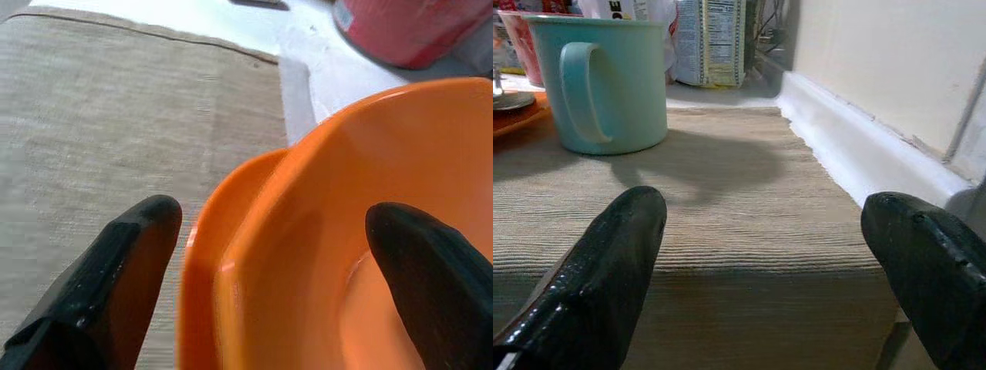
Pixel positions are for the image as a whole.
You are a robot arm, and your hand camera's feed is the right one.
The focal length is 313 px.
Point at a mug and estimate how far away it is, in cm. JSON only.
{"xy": [601, 78], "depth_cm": 17.2}
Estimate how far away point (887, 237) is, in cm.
8.7
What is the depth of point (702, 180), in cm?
17.6
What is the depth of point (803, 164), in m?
0.202
